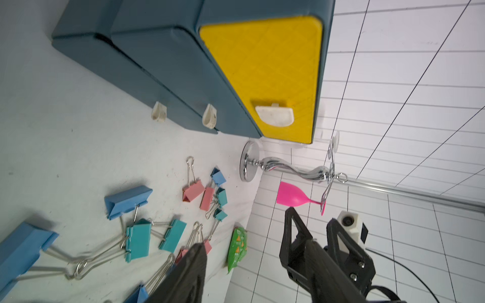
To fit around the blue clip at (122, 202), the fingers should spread 2.7 cm.
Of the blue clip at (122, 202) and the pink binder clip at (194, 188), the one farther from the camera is the pink binder clip.
